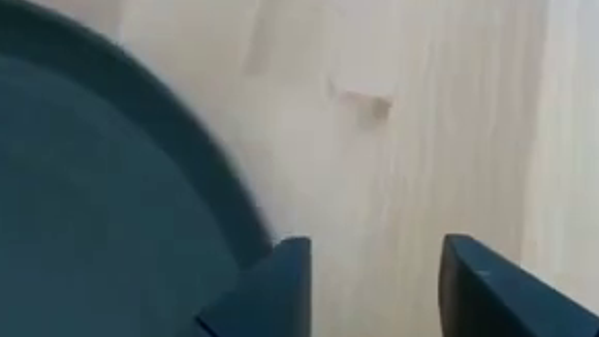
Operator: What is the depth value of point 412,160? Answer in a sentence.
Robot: The depth is 8.4 inches.
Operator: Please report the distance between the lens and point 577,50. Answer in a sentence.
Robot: Point 577,50 sits about 8.7 inches away.
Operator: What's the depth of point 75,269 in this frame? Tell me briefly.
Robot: Roughly 7.7 inches from the viewpoint.
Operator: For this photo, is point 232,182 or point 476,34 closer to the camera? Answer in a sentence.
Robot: Point 232,182 is nearer the lens.
